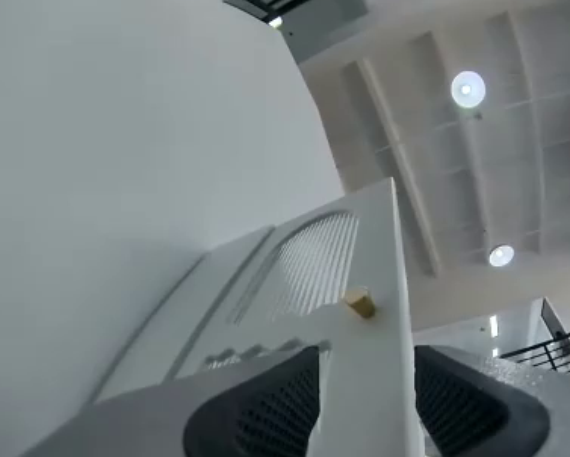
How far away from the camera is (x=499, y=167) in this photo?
9.542 feet

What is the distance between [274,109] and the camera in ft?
4.295

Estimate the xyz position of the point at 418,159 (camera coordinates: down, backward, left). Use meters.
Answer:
(-1.362, -3.694, -2.420)

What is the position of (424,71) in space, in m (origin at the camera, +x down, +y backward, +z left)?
(-2.726, -2.909, -2.104)

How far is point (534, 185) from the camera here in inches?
104.13

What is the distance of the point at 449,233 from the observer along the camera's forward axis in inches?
160.30

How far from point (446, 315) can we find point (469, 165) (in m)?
3.556

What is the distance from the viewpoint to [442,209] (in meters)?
3.940

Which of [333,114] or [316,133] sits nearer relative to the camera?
[316,133]

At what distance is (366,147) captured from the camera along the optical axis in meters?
4.079

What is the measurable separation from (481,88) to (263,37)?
9.804ft

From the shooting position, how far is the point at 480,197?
132.37 inches

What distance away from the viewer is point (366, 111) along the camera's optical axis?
12.275 ft

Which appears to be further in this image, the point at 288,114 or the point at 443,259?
the point at 443,259

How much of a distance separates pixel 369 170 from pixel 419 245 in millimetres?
2140

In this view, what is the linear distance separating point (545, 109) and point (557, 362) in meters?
4.707

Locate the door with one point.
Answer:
[272,292]
